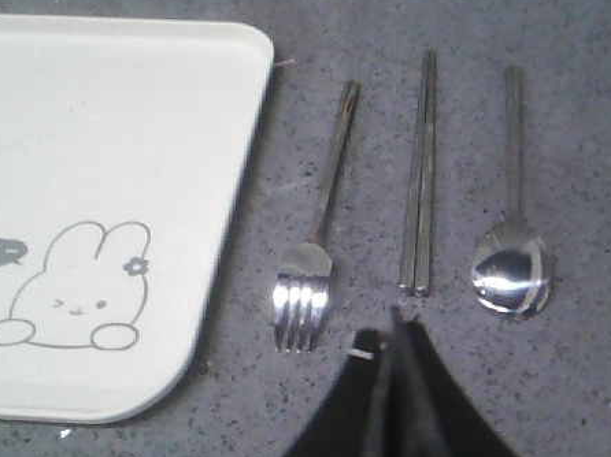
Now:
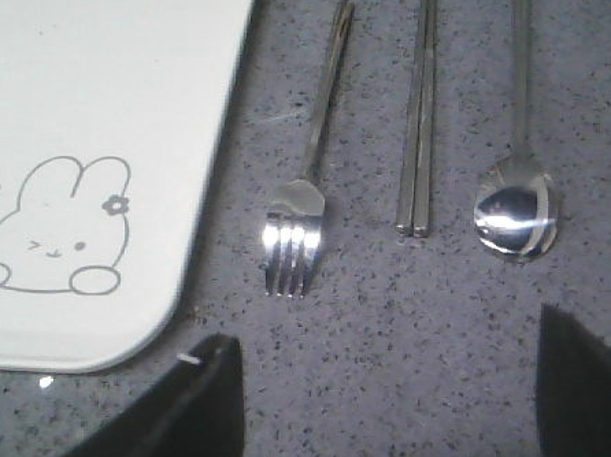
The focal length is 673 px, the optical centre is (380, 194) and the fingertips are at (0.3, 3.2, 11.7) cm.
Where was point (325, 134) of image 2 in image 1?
[332, 201]
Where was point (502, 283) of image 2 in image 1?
[499, 340]
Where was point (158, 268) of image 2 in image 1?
[174, 325]
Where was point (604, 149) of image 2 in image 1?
[593, 216]
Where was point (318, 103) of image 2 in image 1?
[326, 172]
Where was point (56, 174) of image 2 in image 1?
[81, 238]
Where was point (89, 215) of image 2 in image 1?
[111, 276]
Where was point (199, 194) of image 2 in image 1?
[214, 257]
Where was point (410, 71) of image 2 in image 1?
[411, 144]
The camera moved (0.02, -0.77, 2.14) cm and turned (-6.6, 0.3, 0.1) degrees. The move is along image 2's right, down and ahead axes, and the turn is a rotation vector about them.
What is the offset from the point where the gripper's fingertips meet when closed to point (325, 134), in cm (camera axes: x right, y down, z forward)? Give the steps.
In image 1: (332, 201)
Lens distortion: small
With the camera's turn undone = (332, 201) rotated by (6.6, -0.3, -0.1) degrees = (328, 123)
Shift in y = 123 - 134 = -11 px
Pixels from centre = 123 - 194 = -71 px
Depth = (focal length * move down - pixels from centre * move ahead) / shift = (673 * (-0.77) - (-71) * 2.14) / (-11) = (-518.21 - (-151.94)) / (-11) = -366.27 / (-11) = 33.3 cm
Right of the camera = (x - centre x) * depth / focal length = (325 - 380) * 33.3 / 673 = -2.7 cm
Down from the camera = (y - centre y) * depth / focal length = (134 - 194) * 33.3 / 673 = -3.0 cm
Offset = (right, down, depth) - fingertips = (-2.7, -3.0, 33.3) - (0.3, 3.2, 11.7) = (-3.0, -6.2, 21.6) cm
Would closing now pinch that exact spot? no
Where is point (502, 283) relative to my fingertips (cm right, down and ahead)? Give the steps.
In image 1: (499, 340)
Lens distortion: small
With the camera's turn undone = (499, 340) rotated by (6.6, -0.3, -0.1) degrees = (493, 260)
Shift in y = 260 - 283 = -23 px
Pixels from centre = 260 - 194 = 66 px
Depth = (focal length * move down - pixels from centre * move ahead) / shift = (673 * (-0.77) - 66 * 2.14) / (-23) = (-518.21 - 141.24) / (-23) = -659.45 / (-23) = 28.7 cm
Right of the camera = (x - centre x) * depth / focal length = (502 - 380) * 28.7 / 673 = 5.2 cm
Down from the camera = (y - centre y) * depth / focal length = (283 - 194) * 28.7 / 673 = 3.8 cm
Offset = (right, down, depth) - fingertips = (5.2, 3.8, 28.7) - (0.3, 3.2, 11.7) = (4.9, 0.6, 17.0) cm
Would closing now pinch that exact spot? no
